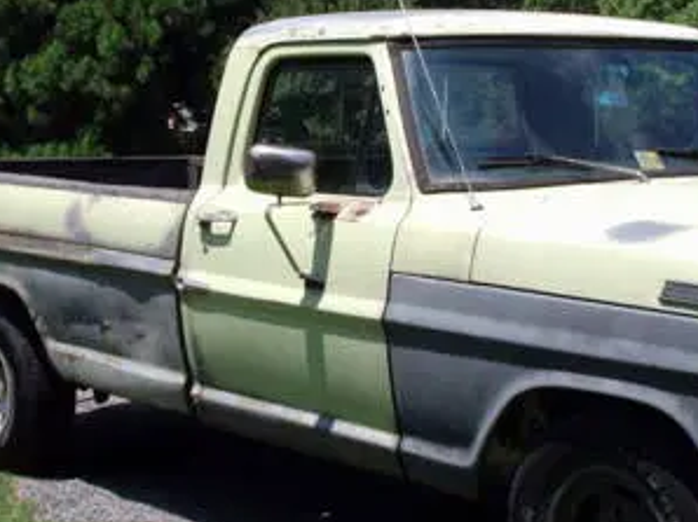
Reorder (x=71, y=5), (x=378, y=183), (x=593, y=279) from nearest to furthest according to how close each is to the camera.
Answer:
(x=593, y=279), (x=378, y=183), (x=71, y=5)

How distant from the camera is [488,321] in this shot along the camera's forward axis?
203 inches

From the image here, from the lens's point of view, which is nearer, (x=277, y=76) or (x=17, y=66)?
(x=277, y=76)

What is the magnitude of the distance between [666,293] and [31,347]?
3.64 metres

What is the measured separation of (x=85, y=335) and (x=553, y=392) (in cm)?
255

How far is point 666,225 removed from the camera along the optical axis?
4969 millimetres

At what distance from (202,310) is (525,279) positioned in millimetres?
1663

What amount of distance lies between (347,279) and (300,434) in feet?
2.21

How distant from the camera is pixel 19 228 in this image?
23.9 feet

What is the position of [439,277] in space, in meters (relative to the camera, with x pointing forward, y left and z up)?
(5.36, -0.30, -0.05)

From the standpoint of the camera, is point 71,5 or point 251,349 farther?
point 71,5

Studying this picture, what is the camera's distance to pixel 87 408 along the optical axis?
9.24 m

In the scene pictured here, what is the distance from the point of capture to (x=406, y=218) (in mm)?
5530

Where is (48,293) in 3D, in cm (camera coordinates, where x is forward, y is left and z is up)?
(716, 135, -15)

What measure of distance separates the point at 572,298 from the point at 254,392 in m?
1.66

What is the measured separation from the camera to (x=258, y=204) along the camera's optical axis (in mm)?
6156

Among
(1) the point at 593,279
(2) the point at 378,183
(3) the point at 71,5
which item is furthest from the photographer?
(3) the point at 71,5

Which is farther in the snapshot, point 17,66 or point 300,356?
point 17,66

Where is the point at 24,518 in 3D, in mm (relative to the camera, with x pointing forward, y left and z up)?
(6696, 1353, -1074)

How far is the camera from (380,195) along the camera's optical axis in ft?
18.8

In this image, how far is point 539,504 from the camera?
203 inches

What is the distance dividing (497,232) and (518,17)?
4.50ft

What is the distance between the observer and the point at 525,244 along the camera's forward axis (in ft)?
16.8
